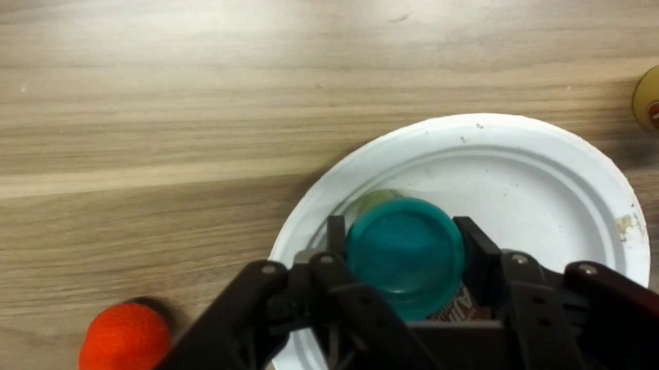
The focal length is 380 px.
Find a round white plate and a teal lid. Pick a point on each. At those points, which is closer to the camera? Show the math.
Round white plate: pixel (502, 168), depth ≈ 20.6 cm
Teal lid: pixel (403, 239), depth ≈ 16.1 cm
Comparison: 16.1 < 20.6
Answer: teal lid
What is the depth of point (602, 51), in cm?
19.9
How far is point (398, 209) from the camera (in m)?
0.16
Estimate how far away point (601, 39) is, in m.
0.20
